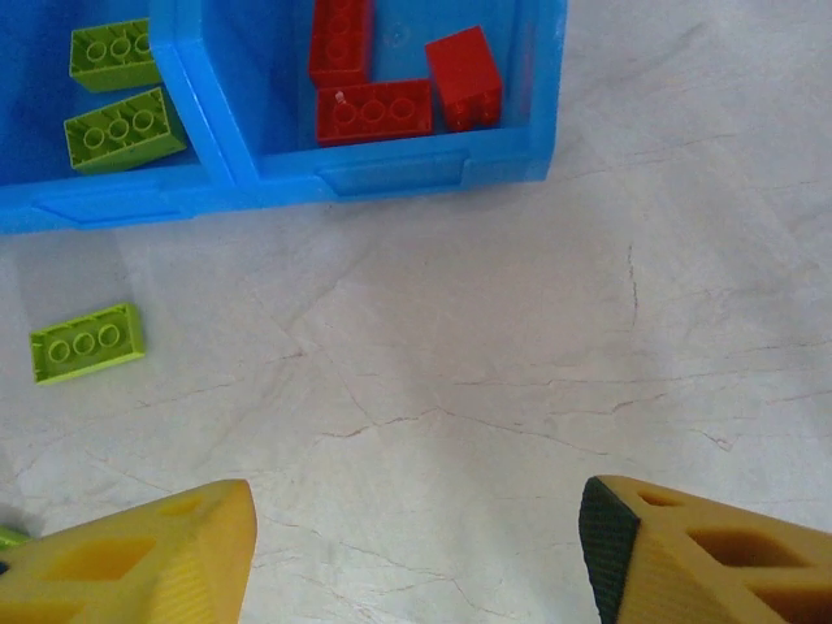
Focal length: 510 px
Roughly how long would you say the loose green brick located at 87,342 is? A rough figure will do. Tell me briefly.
Maybe 0.07 m.
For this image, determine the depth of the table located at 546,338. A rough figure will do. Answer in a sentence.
The camera is 0.27 m from the table located at 546,338.
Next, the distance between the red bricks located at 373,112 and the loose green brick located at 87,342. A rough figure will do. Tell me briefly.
Roughly 0.21 m in a straight line.
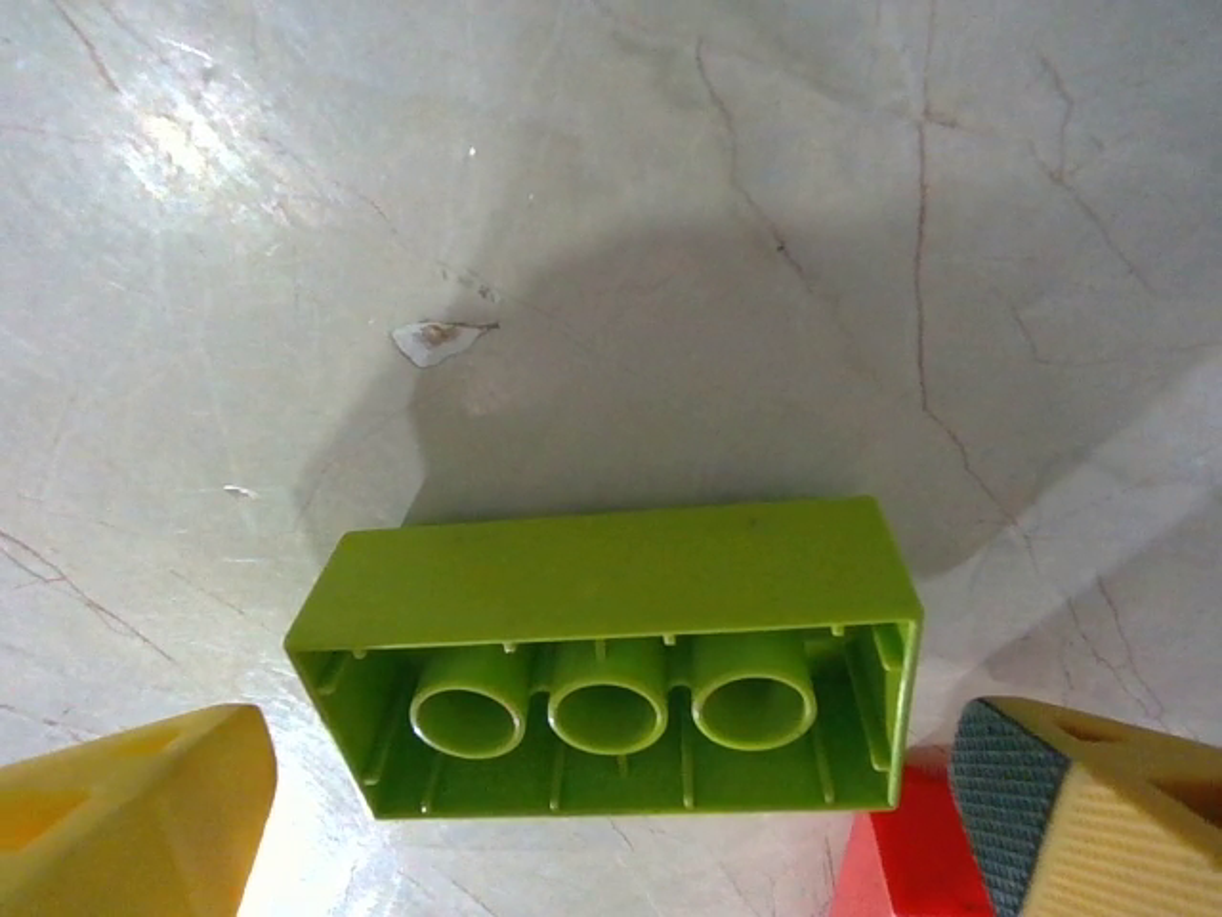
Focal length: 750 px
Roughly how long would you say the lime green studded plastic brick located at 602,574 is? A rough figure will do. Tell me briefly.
Maybe 0.06 m.
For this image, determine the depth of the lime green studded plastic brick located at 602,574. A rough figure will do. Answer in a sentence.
The camera is 0.08 m from the lime green studded plastic brick located at 602,574.
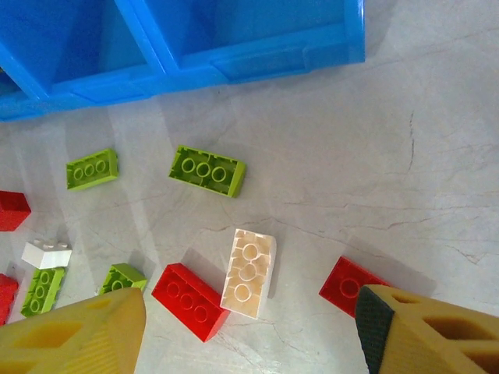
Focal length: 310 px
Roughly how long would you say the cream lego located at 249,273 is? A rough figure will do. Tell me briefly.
Maybe 0.06 m.
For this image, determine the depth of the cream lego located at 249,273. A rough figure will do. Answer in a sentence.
The camera is 0.24 m from the cream lego located at 249,273.
